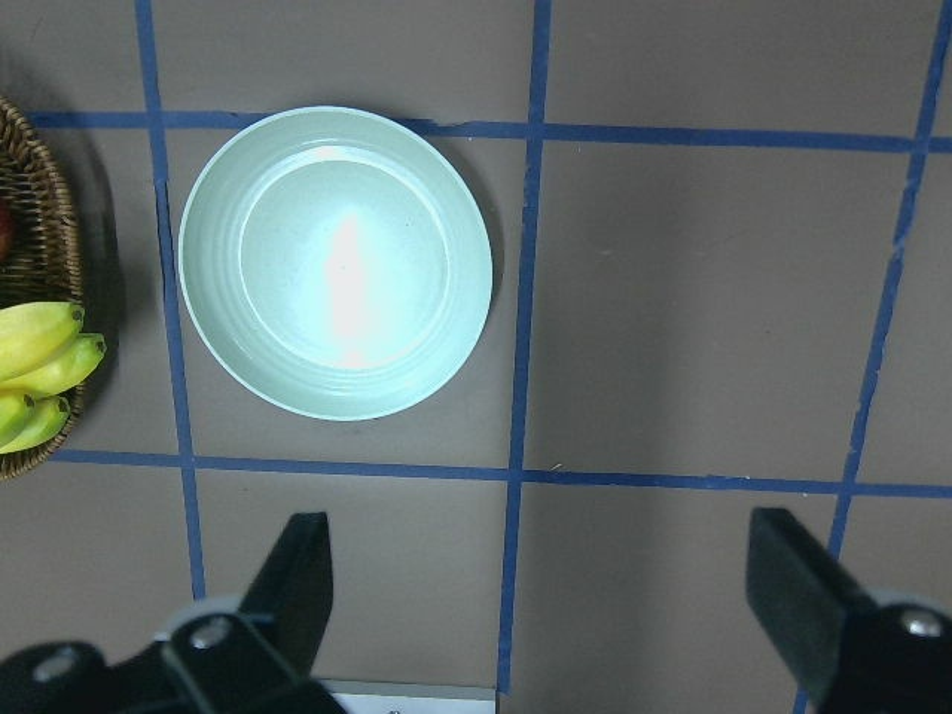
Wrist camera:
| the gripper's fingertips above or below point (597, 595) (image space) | above |
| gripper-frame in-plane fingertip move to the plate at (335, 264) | left 11.7 cm, up 3.5 cm |
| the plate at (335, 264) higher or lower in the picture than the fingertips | higher |
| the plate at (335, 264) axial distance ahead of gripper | 30.4 cm |
